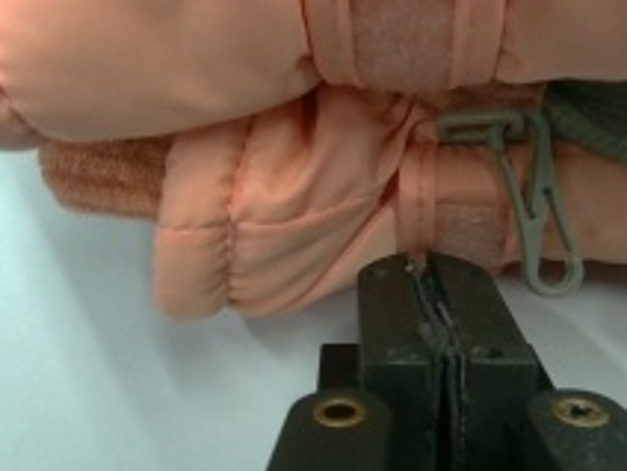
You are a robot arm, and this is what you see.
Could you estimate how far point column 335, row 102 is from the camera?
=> ~4.7 in
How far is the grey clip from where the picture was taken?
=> ~4.9 in
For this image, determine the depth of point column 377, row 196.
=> ~4.9 in
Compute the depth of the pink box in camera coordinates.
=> I can't see the pink box here.
